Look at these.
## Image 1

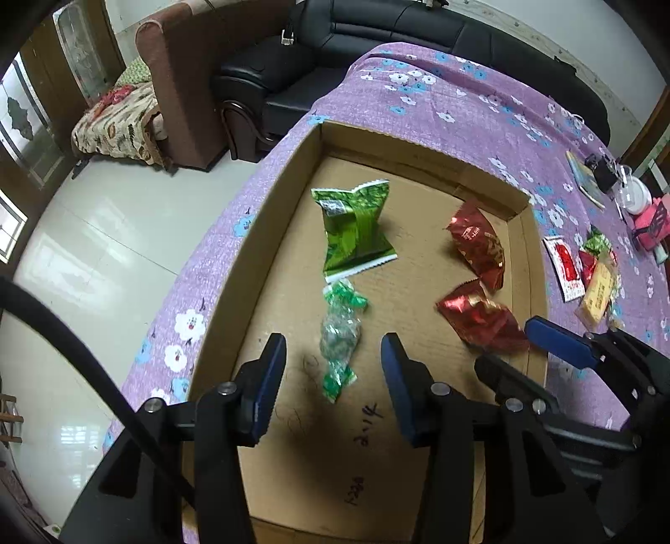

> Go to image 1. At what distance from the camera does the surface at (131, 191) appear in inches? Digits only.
46.1
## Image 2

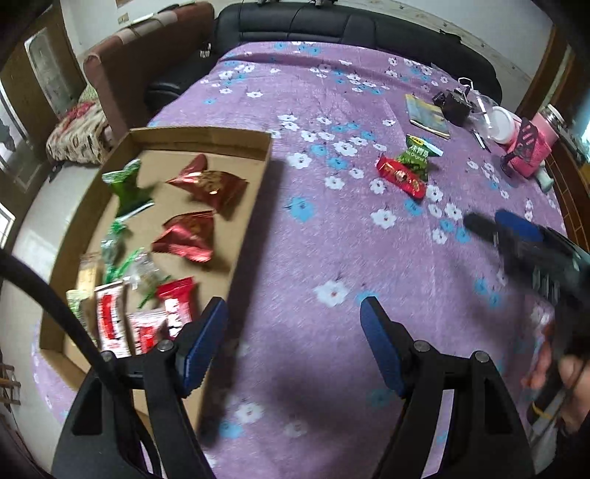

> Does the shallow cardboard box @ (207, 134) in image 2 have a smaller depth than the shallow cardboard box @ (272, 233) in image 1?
no
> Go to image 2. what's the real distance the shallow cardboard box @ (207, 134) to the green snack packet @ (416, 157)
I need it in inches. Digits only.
9.5
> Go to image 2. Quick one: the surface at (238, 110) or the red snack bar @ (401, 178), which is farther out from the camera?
surface at (238, 110)
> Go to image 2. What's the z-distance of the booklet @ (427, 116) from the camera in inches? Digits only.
12.1
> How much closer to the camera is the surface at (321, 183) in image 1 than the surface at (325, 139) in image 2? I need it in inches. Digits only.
2.3
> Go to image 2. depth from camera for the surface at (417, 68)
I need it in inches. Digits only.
13.4
